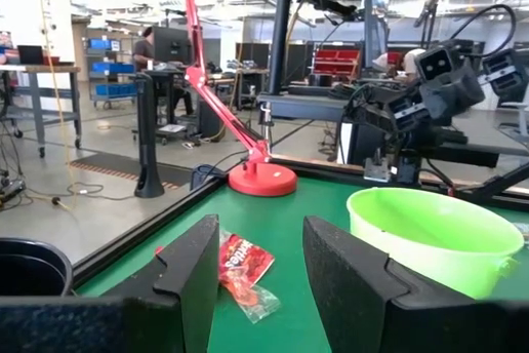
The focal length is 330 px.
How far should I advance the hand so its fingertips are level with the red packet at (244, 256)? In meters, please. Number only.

0.252

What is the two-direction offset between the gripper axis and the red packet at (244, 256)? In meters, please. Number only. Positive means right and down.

[0.004, 0.182]

